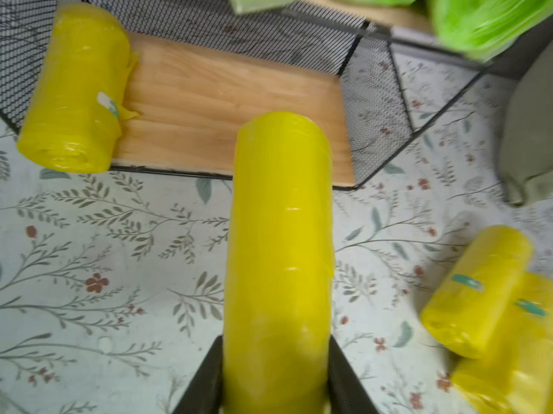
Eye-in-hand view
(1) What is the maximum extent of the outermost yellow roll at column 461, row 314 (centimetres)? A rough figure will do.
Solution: 13 centimeters
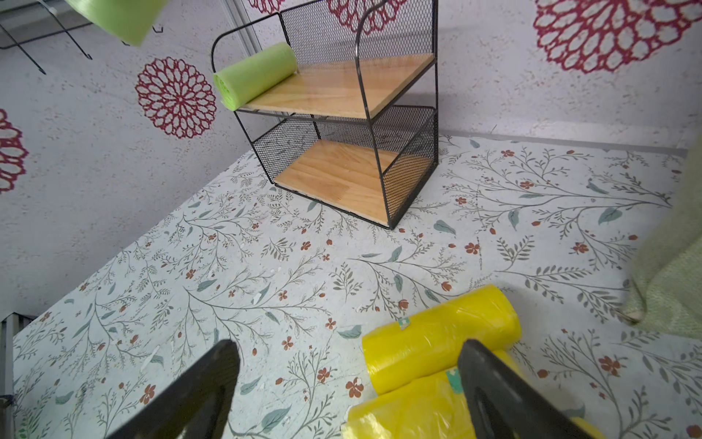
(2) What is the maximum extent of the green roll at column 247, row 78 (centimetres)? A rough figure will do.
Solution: 14 centimeters
